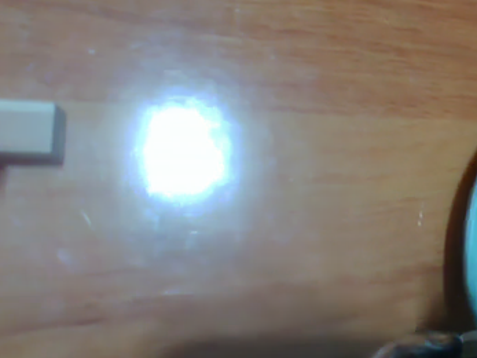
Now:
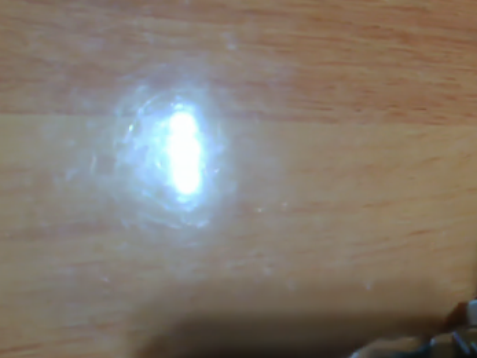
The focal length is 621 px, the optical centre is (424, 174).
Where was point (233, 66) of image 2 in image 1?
[273, 72]
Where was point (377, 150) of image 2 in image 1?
[378, 136]
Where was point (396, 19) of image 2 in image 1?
[394, 38]
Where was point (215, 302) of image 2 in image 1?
[258, 243]
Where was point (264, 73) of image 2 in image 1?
[295, 77]
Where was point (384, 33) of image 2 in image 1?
[384, 48]
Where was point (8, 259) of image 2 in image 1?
[116, 207]
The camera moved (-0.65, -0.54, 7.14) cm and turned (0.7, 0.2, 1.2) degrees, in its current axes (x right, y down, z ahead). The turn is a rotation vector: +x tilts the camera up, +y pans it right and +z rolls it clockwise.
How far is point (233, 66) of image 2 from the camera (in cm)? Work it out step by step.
Same point in image 1: (273, 72)
Lens distortion: small
With the camera's turn undone = (273, 72) rotated by (-0.7, -0.2, -1.2) degrees = (269, 83)
Shift in x = 269 - 233 = 36 px
Pixels from centre = 269 - 424 = -155 px
Depth = (focal length × move right - pixels from centre × move ahead) / shift = (621 × (-0.65) - (-155) × 7.14) / 36 = (-403.65 - (-1106.7)) / 36 = 703.05 / 36 = 19.5 cm
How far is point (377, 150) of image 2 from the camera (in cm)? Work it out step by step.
Same point in image 1: (378, 136)
Lens distortion: small
With the camera's turn undone = (378, 136) rotated by (-0.7, -0.2, -1.2) degrees = (375, 145)
Shift in y = 145 - 150 = -5 px, too small to triangulate
Depth by eye ≈ 21.2 cm
